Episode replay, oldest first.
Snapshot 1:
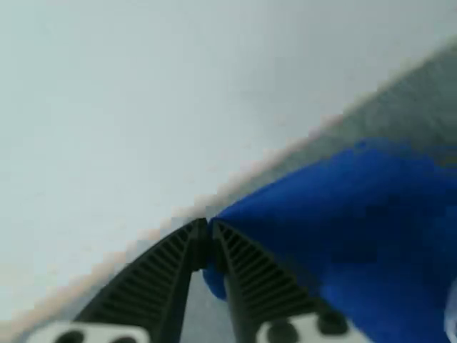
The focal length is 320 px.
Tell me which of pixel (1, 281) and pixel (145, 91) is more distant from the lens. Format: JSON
{"answer": "pixel (1, 281)"}
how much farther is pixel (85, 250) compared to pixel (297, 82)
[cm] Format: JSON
{"answer_cm": 8.4}
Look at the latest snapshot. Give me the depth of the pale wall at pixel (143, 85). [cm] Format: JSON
{"answer_cm": 30.1}
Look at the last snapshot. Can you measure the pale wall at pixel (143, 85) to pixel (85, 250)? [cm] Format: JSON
{"answer_cm": 23.9}
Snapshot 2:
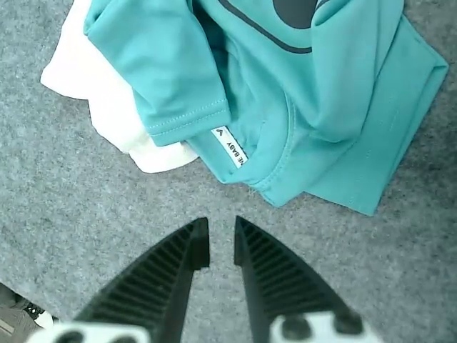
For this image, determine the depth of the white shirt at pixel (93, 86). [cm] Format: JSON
{"answer_cm": 22.8}
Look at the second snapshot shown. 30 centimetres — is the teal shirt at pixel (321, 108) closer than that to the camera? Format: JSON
{"answer": true}
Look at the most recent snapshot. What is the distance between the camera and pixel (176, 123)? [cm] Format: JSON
{"answer_cm": 21.8}
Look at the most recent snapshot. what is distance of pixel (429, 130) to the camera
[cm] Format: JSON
{"answer_cm": 21.6}
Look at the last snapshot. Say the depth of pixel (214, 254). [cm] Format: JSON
{"answer_cm": 25.3}
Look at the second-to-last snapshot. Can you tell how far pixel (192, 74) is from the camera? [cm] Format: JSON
{"answer_cm": 30.2}
